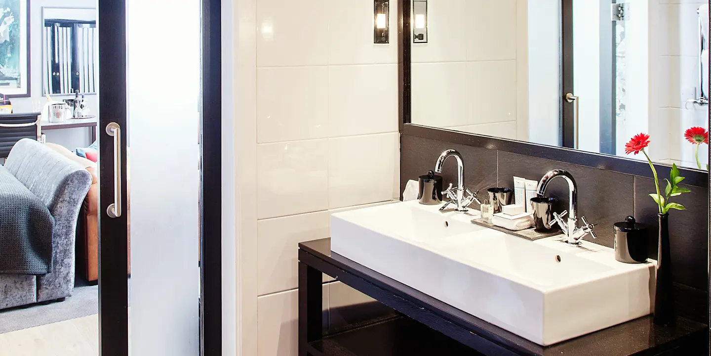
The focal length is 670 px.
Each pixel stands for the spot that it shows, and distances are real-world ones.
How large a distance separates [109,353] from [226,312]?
15.1 inches

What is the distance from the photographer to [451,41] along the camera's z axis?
2203mm

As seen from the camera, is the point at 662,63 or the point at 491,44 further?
the point at 491,44

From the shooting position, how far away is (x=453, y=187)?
87.0 inches

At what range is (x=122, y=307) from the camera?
6.94ft

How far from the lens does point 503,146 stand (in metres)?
1.96

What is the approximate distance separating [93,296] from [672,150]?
177cm

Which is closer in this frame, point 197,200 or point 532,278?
point 532,278

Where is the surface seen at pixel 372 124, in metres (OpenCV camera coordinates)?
(0.06, -0.19, 2.34)

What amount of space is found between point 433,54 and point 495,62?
28cm

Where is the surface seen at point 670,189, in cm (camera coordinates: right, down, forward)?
(68, 3, 144)

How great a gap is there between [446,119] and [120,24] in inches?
41.7

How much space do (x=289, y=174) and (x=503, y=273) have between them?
0.94 metres

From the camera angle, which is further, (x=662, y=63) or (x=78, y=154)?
(x=78, y=154)

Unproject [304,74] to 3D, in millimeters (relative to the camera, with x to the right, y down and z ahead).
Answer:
(-164, -335, 2164)

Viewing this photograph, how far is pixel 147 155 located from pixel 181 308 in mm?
523

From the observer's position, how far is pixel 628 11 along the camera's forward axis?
157cm

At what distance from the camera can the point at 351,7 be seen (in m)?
2.24

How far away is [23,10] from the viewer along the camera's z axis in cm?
193

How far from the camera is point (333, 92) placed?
2234 mm

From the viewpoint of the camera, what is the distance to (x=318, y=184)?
2246 millimetres
